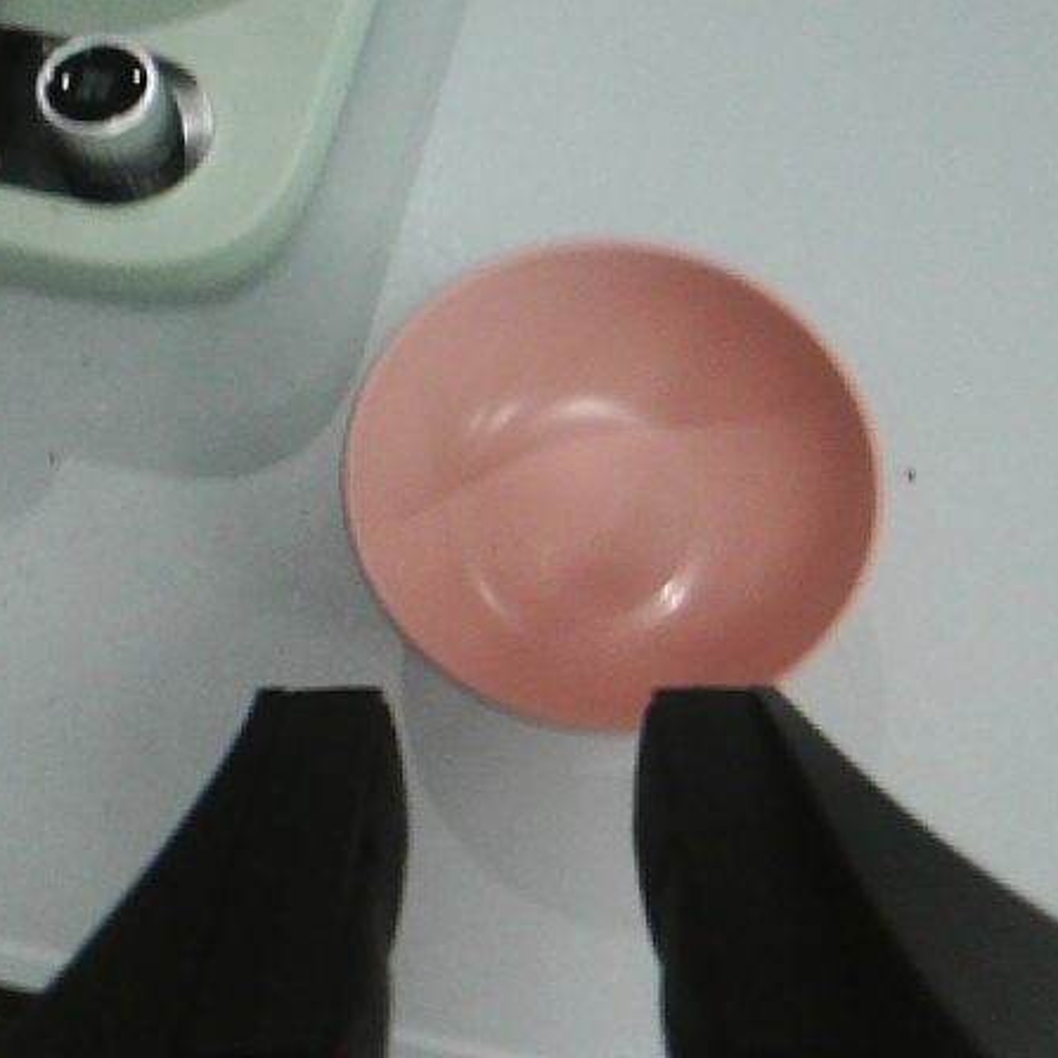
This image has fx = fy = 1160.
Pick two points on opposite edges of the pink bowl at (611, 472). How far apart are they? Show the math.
Physical size: about 13.7 cm
Edges: (359, 559), (858, 401)
Apparent size = sqrt((858 - 359)^2 + (559 - 401)^2) = 523 px
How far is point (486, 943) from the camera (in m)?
0.307
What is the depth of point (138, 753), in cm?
32.2
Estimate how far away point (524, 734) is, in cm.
32.6
